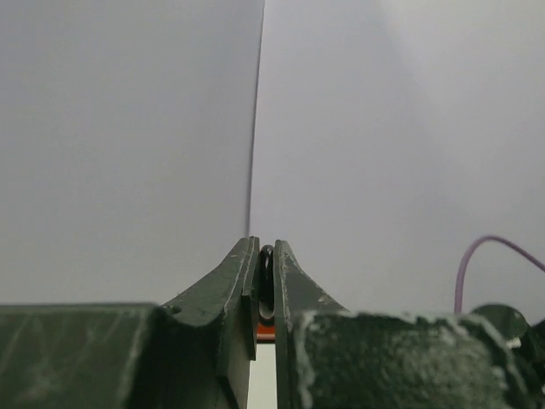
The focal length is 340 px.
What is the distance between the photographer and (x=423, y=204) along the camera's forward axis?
0.762 meters

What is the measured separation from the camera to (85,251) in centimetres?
64.6

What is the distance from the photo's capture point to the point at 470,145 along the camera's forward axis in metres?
0.686

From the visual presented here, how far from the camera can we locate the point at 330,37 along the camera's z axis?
30.23 inches

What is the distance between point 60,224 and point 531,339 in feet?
2.367

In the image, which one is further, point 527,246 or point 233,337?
point 527,246

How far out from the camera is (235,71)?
2.823 feet

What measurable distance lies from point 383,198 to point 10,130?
0.760 meters

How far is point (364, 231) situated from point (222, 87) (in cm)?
50.0

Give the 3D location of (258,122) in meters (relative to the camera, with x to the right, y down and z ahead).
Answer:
(-0.036, -0.219, 0.916)

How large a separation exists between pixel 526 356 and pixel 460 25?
1.933 feet

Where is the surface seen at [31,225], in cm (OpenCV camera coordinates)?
(-42.2, 3.7, 60.3)

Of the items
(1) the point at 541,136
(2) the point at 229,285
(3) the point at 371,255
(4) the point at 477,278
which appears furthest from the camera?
(3) the point at 371,255

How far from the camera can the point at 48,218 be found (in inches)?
24.37

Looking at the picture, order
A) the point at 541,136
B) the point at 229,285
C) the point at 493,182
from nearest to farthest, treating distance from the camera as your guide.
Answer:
the point at 229,285
the point at 541,136
the point at 493,182

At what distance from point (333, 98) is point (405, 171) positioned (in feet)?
0.773

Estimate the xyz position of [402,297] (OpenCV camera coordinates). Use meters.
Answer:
(0.328, 0.234, 0.854)

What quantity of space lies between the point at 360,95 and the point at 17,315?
80.9 centimetres

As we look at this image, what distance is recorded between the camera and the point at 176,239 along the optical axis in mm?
787

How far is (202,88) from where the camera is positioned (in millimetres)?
802

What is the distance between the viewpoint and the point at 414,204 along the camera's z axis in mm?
774

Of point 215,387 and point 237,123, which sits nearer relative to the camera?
point 215,387

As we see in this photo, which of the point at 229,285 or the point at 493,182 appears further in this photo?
the point at 493,182
